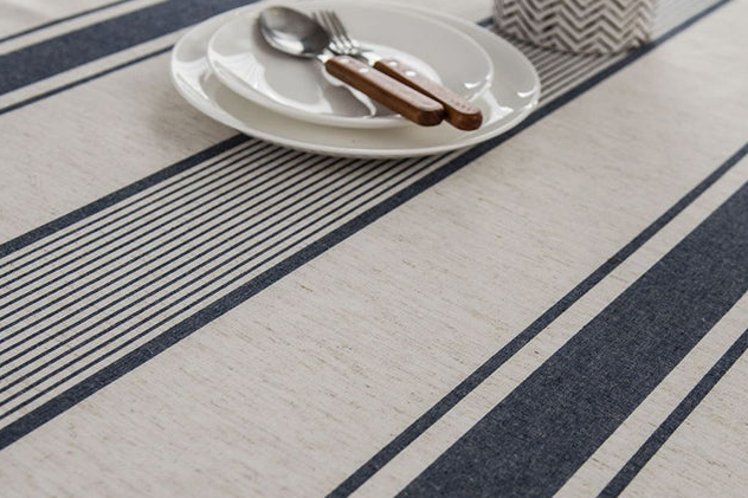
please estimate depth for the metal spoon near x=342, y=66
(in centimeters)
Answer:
107.7 centimeters.
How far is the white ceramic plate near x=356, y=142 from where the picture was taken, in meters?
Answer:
1.063 meters.
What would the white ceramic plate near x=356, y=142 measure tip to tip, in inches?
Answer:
9.9 inches.
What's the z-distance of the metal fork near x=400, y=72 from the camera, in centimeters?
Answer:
107.4 centimeters.
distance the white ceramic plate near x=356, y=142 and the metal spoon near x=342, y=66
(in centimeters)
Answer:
5.7 centimeters.
